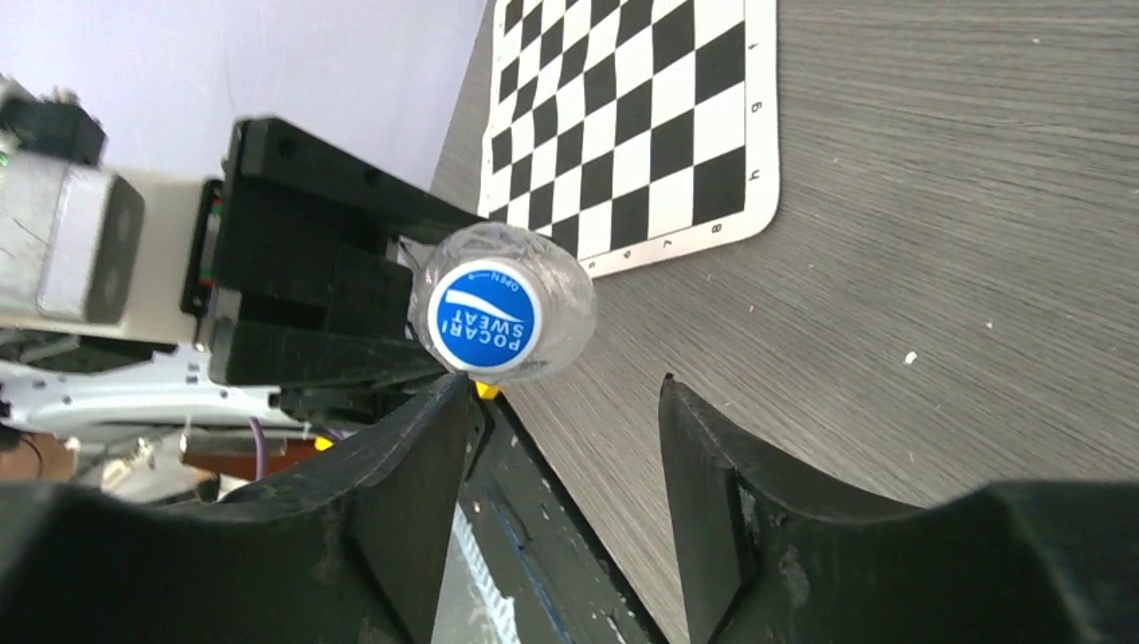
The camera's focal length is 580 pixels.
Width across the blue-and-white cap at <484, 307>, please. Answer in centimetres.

2.8 cm

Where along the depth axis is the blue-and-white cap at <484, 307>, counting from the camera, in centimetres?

14.4 cm

